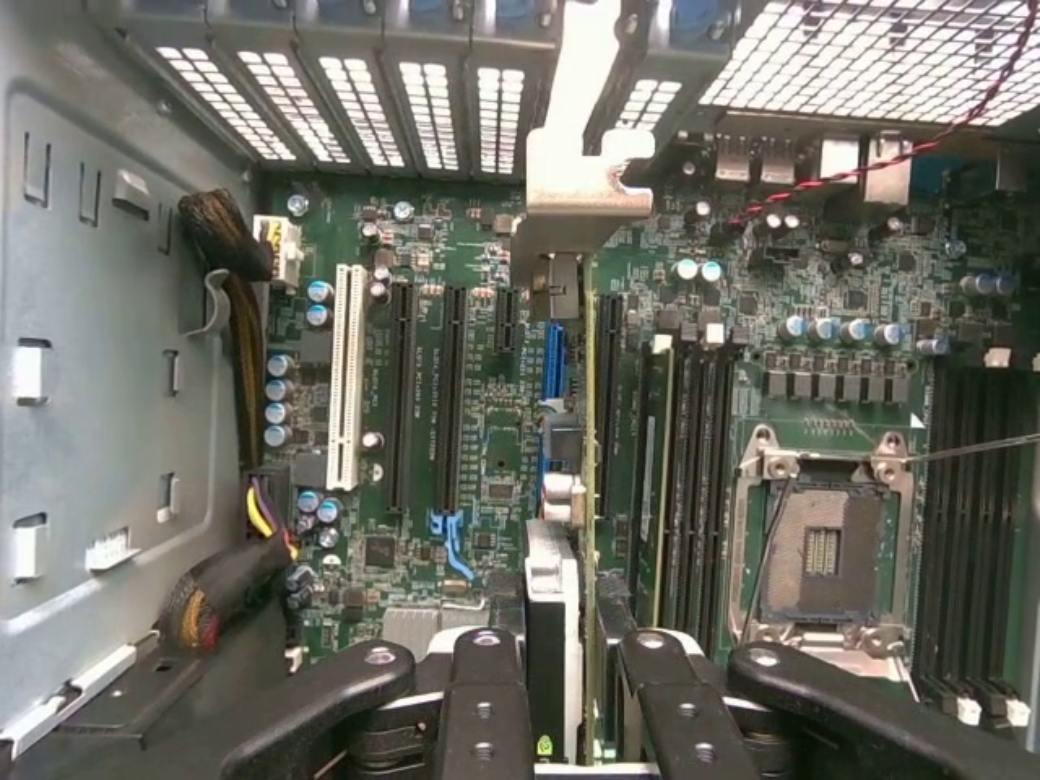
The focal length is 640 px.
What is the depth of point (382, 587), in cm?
25.8
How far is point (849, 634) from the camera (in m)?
0.264
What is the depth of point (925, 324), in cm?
26.5
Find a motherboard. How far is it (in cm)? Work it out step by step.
Location: (771, 350)
Endpoints: (266, 418), (936, 429)
Apparent span = sqrt((936 - 266)^2 + (429 - 418)^2) = 670 px
True span ≈ 27.4 cm
Depth = focal length * true span / apparent span = 640 * 27.4 / 670 = 26.2 cm
